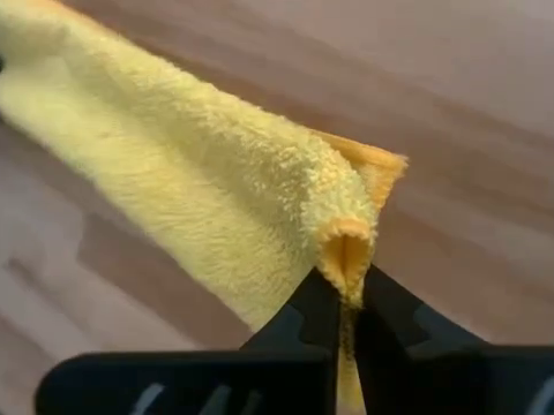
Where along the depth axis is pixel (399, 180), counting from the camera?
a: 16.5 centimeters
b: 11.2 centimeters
a
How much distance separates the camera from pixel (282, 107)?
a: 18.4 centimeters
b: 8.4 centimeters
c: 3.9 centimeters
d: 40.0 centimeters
a
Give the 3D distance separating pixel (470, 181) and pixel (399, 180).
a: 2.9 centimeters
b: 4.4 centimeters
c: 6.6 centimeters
a
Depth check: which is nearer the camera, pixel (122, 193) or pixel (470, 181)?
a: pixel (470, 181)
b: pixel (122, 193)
a
